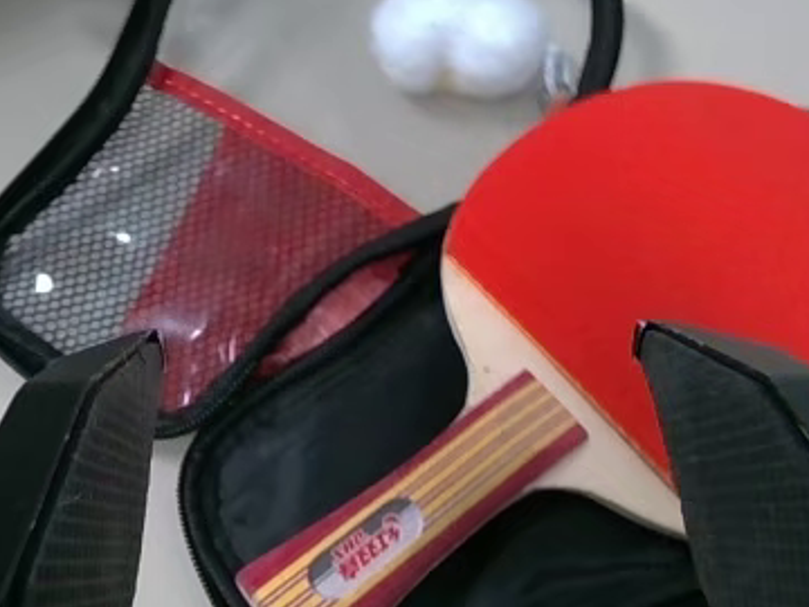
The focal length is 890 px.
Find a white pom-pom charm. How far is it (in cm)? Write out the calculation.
Location: (459, 37)
Opposite edges: (370, 33), (552, 45)
Apparent size = sqrt((552 - 370)^2 + (45 - 33)^2) = 182 px
Real size ≈ 6.6 cm
Depth = focal length * real size / apparent size = 890 * 6.6 / 182 = 32.3 cm
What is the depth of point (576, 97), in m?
0.307
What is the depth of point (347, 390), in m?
0.257
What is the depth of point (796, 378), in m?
0.078
